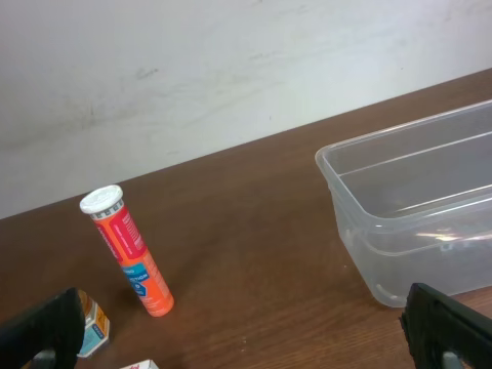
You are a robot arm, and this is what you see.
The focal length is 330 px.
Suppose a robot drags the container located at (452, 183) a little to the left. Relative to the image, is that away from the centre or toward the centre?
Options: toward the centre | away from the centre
toward the centre
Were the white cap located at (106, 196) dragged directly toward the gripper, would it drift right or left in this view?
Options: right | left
right
